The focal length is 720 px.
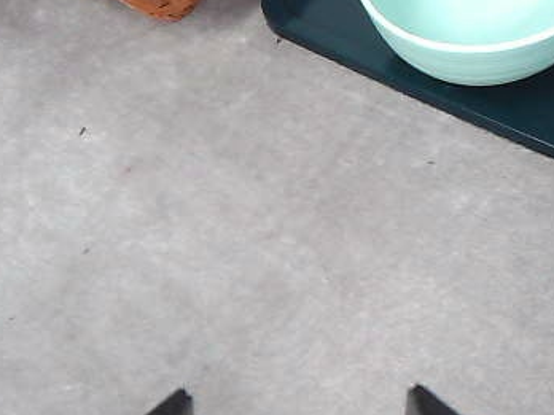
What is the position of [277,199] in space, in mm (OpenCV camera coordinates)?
(0, -4, 356)

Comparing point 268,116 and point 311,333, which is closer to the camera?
point 311,333

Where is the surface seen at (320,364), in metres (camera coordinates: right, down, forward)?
(0.019, 0.069, 0.311)

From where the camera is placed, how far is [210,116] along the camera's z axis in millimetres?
392

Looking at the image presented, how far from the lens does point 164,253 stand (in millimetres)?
359

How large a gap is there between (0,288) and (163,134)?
11.7cm

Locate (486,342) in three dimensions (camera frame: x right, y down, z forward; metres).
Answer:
(0.088, 0.057, 0.297)

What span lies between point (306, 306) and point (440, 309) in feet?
0.197

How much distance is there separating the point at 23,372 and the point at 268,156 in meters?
0.161

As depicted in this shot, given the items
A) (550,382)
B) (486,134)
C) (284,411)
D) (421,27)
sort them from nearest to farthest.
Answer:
1. (550,382)
2. (284,411)
3. (486,134)
4. (421,27)

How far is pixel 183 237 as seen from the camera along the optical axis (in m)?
0.360

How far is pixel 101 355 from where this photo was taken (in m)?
0.343

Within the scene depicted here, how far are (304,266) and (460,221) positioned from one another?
0.075 meters

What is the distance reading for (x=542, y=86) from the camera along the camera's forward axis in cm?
34.3

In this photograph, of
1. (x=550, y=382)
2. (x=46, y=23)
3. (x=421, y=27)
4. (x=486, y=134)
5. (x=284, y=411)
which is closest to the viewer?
(x=550, y=382)

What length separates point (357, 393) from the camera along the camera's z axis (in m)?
0.301

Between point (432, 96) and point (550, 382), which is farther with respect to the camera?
point (432, 96)

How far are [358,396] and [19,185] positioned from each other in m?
0.227

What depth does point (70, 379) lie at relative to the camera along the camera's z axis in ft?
1.121

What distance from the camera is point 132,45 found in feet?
1.418

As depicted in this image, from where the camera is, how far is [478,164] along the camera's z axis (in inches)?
13.25

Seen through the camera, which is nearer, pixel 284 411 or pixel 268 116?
pixel 284 411

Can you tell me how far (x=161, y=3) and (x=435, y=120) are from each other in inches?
6.67
